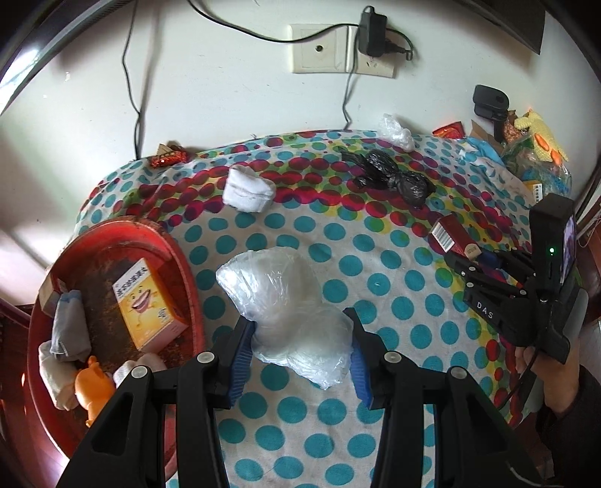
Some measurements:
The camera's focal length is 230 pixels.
(1) The spot at pixel x=490, y=334 — depth?
(A) 0.108 meters
(B) 0.183 meters
(C) 0.310 meters
(D) 0.525 meters
Solution: (B)
(2) Figure out whether the spot at pixel x=347, y=428 or the spot at pixel x=414, y=374 is nearer the camera.
(A) the spot at pixel x=347, y=428
(B) the spot at pixel x=414, y=374
Solution: (B)
(3) Tell me the distance from the viewpoint to the spot at pixel x=442, y=220.
(A) 1.435 meters
(B) 0.229 meters
(C) 0.778 meters
(D) 0.422 meters
Solution: (B)
